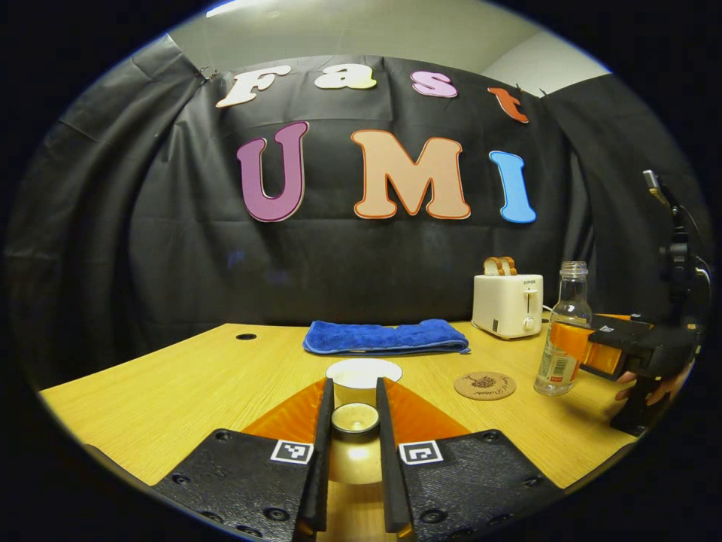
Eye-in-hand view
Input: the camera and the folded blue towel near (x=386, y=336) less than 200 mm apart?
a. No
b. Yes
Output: a.
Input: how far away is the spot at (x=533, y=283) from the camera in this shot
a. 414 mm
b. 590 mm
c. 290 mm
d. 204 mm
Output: a.
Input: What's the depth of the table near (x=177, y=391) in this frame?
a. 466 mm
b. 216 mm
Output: b.
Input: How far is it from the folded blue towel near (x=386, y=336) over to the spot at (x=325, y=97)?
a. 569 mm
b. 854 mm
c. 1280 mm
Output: b.
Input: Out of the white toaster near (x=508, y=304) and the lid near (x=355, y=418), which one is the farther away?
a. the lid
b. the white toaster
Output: b.
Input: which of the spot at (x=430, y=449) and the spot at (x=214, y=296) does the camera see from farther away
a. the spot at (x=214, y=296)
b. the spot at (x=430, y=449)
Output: a.
